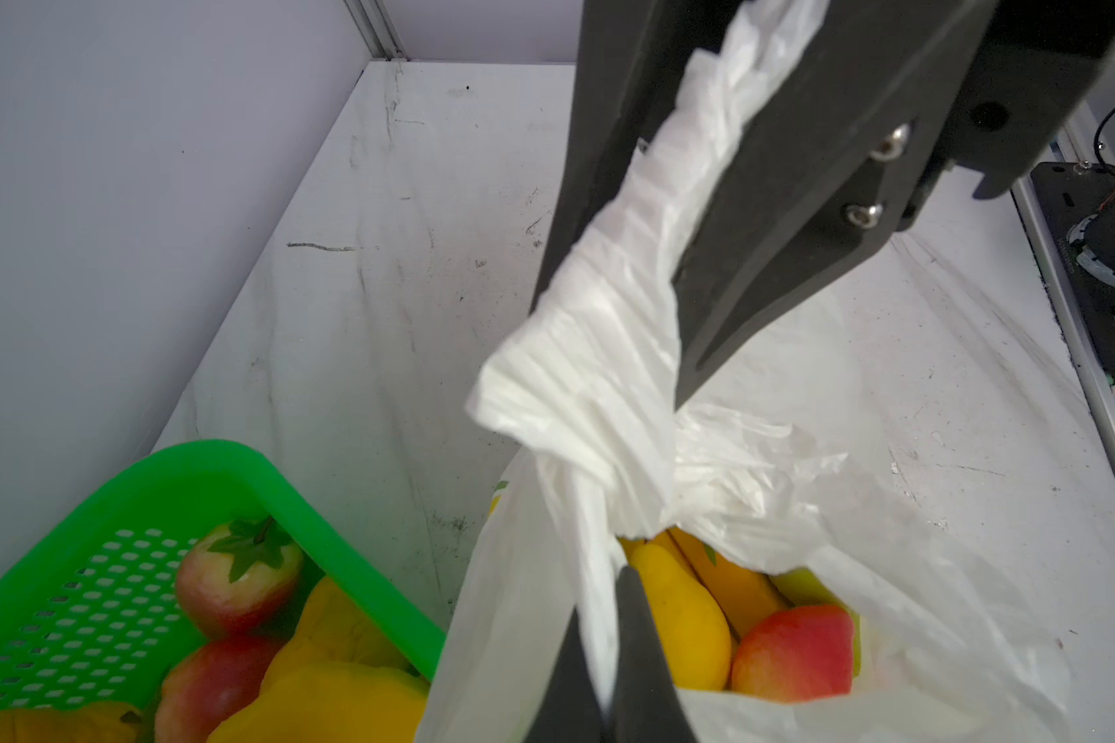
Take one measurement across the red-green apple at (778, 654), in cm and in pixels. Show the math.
Actual size ≈ 5.5 cm
Endpoints: (735, 654), (854, 654)
Size in the image = 854 - 735 = 119 px
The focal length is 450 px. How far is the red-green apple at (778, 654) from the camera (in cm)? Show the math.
Distance from the camera = focal length × actual size / size in the image = 450 × 5.5 / 119 = 20.8 cm
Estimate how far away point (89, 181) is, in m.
0.321
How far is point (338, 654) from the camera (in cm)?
22.4
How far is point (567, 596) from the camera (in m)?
0.097
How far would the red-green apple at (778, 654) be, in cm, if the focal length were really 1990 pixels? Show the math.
Distance from the camera = focal length × actual size / size in the image = 1990 × 5.5 / 119 = 92.0 cm
